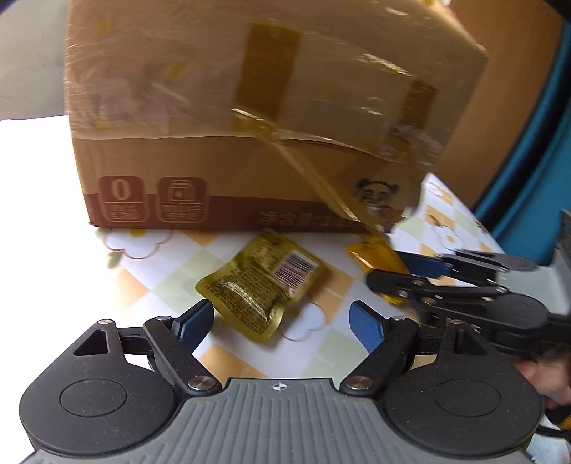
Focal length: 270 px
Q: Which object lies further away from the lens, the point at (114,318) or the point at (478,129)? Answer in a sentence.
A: The more distant is the point at (478,129).
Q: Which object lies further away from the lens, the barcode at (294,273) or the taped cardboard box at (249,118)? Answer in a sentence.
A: The more distant is the barcode.
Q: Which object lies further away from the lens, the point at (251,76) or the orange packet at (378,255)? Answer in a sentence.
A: The more distant is the orange packet at (378,255).
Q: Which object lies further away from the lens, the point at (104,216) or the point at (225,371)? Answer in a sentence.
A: The more distant is the point at (104,216).
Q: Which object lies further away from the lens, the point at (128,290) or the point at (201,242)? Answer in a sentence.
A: The more distant is the point at (201,242).
